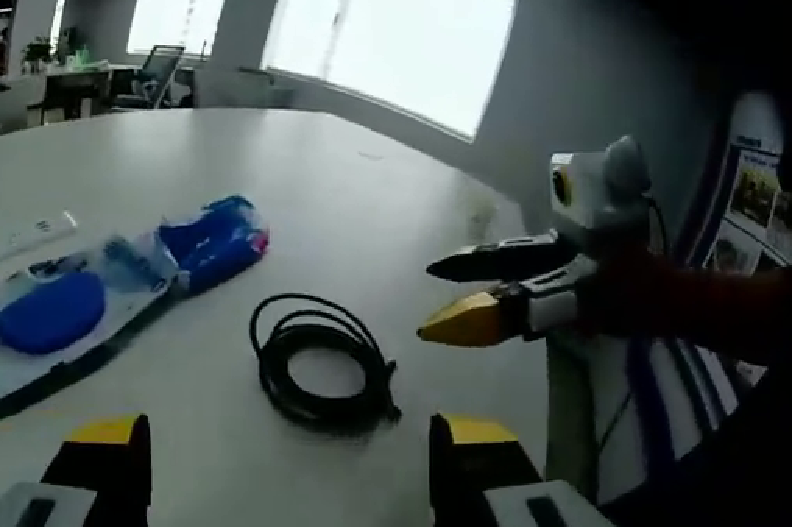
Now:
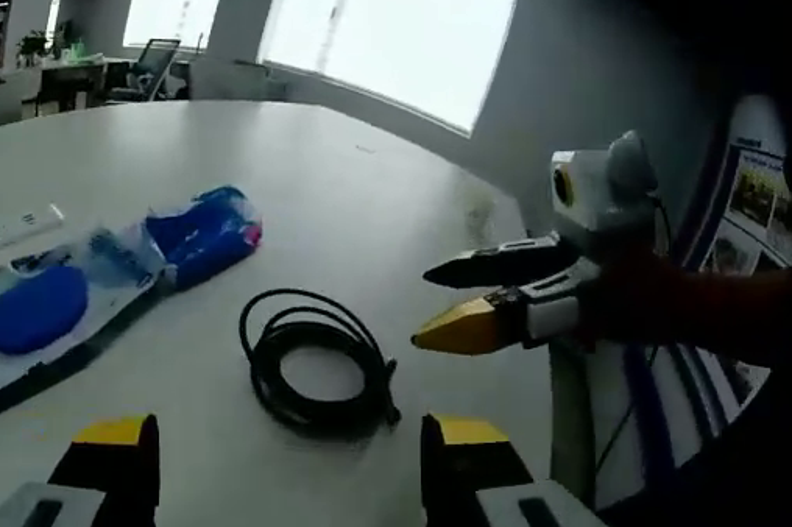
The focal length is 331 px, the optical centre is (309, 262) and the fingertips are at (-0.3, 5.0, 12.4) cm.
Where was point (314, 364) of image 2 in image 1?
[320, 364]
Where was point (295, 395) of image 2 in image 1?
[302, 392]
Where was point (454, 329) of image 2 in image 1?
[458, 322]
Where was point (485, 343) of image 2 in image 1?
[488, 336]
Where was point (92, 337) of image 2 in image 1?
[111, 338]
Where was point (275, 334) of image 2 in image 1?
[282, 335]
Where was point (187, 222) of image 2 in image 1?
[198, 230]
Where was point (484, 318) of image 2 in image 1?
[487, 312]
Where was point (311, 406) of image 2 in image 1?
[317, 402]
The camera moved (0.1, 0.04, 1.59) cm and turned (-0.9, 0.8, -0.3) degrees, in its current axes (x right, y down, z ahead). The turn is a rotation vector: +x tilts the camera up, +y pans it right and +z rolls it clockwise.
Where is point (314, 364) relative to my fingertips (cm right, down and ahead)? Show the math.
Match in image 1: (320, 364)
Lens distortion: small
Corrected for the turn = (320, 364) rotated by (0.9, -0.8, 0.3) degrees = (315, 358)
Disparity in y = 358 - 364 = -6 px, too small to triangulate
Depth by eye ≈ 25.3 cm
Right of the camera ≈ 0.4 cm
Down from the camera ≈ 8.1 cm
From the fingertips = (right, down, depth) - fingertips = (0.4, 8.1, 25.3) - (-0.3, 5.0, 12.4) = (0.7, 3.1, 12.9) cm
Would closing now pinch that exact spot? no
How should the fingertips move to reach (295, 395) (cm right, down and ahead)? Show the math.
Match in image 1: (302, 392)
Lens distortion: small
Corrected for the turn = (302, 392) rotated by (0.9, -0.8, 0.3) degrees = (297, 386)
Disparity in y = 386 - 395 = -9 px, too small to triangulate
Depth by eye ≈ 21.9 cm
Right of the camera ≈ -1.0 cm
Down from the camera ≈ 9.3 cm
From the fingertips = (right, down, depth) - fingertips = (-1.0, 9.3, 21.9) - (-0.3, 5.0, 12.4) = (-0.7, 4.3, 9.5) cm
Would closing now pinch that exact spot? no
